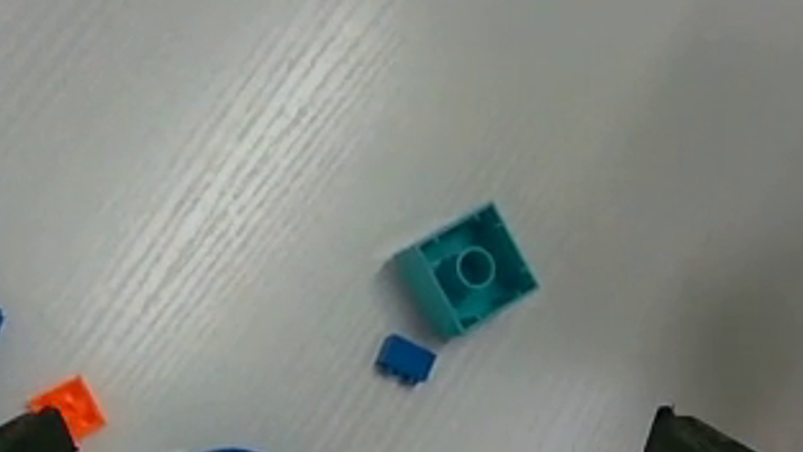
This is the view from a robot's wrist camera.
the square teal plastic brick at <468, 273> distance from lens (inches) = 12.7
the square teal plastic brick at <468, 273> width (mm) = 36
